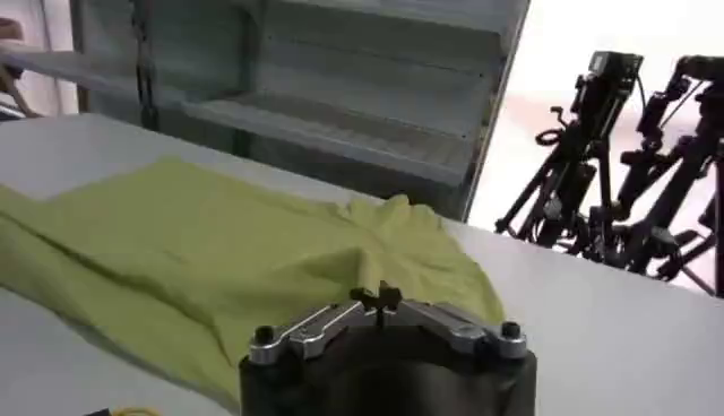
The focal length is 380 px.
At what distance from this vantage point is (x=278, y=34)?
1367 millimetres

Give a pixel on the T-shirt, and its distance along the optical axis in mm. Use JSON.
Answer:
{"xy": [385, 254], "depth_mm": 419}

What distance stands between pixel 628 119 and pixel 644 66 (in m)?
0.183

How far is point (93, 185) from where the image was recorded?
1.530 ft

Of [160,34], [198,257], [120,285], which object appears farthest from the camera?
[160,34]

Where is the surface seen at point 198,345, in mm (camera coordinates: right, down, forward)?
(-123, 95, 274)

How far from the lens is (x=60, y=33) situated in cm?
214.9

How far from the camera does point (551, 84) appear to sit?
1173 millimetres

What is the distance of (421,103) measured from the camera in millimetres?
1270

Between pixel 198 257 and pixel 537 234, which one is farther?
pixel 537 234

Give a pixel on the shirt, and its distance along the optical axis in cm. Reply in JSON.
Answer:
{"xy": [205, 242], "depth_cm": 39.4}

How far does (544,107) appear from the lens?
118.1cm

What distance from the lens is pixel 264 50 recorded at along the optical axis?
140.8 cm

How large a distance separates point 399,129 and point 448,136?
0.541 ft

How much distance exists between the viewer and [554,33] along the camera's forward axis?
1172 millimetres

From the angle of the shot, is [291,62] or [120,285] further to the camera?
[291,62]

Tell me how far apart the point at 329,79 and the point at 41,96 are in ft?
7.057

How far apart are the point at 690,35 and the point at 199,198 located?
146.1cm

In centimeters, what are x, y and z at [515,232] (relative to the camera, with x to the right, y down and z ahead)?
(50.5, 5.7, 126.9)
